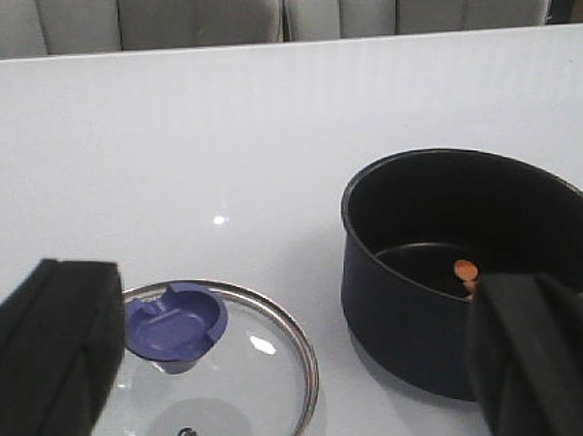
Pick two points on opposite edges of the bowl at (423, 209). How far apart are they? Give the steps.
True span: about 17.9 cm
Opposite edges: (354, 336), (550, 174)
Span in pixels = sqrt((550 - 354)^2 + (336 - 174)^2) = 254 px
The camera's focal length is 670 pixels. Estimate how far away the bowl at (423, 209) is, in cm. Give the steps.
Distance from the camera = focal length * true span / span in pixels = 670 * 17.9 / 254 = 47.2 cm
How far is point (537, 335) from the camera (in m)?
0.093
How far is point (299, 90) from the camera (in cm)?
80.1
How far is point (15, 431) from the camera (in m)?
0.073
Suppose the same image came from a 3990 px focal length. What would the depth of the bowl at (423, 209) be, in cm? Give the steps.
Distance from the camera = focal length * true span / span in pixels = 3990 * 17.9 / 254 = 281.2 cm
